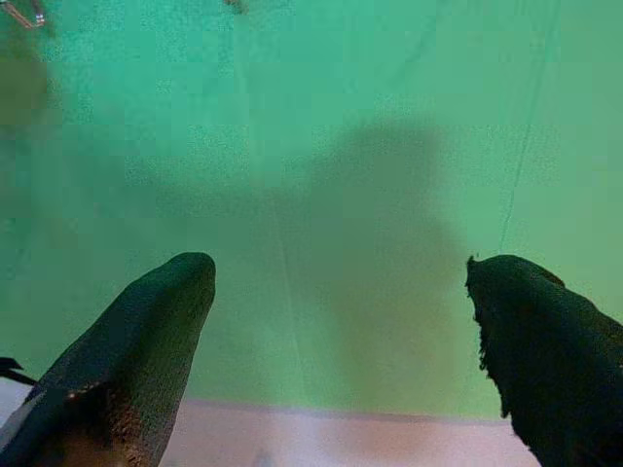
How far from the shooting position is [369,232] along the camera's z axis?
211 millimetres

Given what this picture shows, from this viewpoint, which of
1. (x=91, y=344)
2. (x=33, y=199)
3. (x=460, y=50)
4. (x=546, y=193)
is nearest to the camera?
(x=91, y=344)

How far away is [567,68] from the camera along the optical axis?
15.5 centimetres

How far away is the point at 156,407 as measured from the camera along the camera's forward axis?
0.219 ft

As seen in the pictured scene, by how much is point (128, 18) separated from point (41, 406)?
16.7cm

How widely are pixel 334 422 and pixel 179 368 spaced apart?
0.27 meters

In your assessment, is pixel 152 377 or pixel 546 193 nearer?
pixel 152 377

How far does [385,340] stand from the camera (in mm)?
252

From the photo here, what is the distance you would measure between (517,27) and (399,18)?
44mm

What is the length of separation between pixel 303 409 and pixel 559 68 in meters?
0.27

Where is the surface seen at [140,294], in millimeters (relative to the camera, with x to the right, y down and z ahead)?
(-32, 12, 75)

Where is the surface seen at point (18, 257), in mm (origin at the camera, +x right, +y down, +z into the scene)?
(-187, 18, 252)

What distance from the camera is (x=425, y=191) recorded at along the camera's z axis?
7.59 inches

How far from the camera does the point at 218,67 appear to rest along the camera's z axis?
174 mm

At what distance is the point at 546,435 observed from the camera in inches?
2.76

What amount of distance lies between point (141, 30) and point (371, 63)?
100mm

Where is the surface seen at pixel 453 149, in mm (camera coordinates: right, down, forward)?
(65, -36, 180)

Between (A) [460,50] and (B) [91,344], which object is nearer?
(B) [91,344]

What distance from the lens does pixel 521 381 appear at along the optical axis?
78 mm

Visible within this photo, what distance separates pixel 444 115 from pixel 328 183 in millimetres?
62

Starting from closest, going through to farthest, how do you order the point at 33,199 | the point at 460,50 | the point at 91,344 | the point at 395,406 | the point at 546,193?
the point at 91,344 → the point at 460,50 → the point at 546,193 → the point at 33,199 → the point at 395,406

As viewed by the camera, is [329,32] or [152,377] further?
[329,32]

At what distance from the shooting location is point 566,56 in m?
0.15
